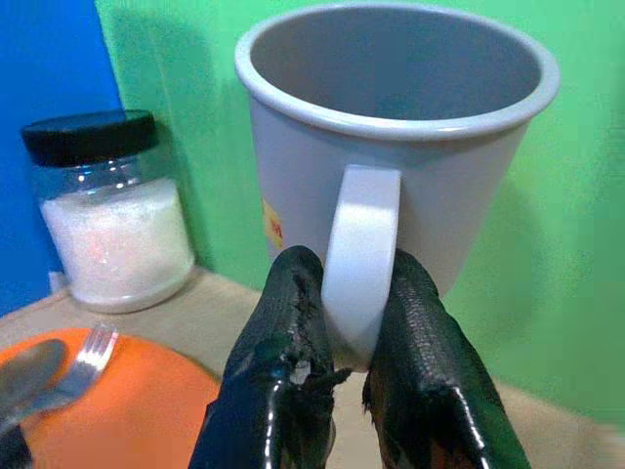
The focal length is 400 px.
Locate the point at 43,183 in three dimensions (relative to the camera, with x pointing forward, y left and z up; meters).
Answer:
(0.311, 0.211, 0.037)

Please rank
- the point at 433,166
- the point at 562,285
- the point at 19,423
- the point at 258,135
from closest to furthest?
the point at 433,166
the point at 258,135
the point at 562,285
the point at 19,423

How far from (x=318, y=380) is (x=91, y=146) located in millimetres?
280

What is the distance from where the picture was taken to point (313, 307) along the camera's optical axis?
0.07 m

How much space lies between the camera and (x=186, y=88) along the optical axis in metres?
0.30

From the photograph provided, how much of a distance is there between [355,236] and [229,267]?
0.974 ft

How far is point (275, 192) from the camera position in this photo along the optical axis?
0.12 metres

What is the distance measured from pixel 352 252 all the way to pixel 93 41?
1.234ft

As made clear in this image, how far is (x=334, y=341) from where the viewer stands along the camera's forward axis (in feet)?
0.24

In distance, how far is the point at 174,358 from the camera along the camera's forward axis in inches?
11.08

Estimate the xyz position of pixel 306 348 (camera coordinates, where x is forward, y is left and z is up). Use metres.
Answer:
(0.062, 0.001, -0.018)

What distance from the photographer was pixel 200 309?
1.132 ft

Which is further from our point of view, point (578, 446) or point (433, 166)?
point (578, 446)

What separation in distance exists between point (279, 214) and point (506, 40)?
95 mm

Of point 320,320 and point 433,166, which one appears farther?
point 433,166

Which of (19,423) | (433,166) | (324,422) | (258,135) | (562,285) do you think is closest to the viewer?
(324,422)

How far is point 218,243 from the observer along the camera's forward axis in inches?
13.85

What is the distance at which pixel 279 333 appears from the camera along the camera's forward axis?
0.06 m

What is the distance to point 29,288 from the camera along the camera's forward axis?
1.157ft

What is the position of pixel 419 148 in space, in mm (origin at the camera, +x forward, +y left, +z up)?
(85, -23, 18)

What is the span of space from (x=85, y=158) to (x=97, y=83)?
0.11 metres

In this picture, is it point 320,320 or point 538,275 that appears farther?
point 538,275

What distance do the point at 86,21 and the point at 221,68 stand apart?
0.16 meters
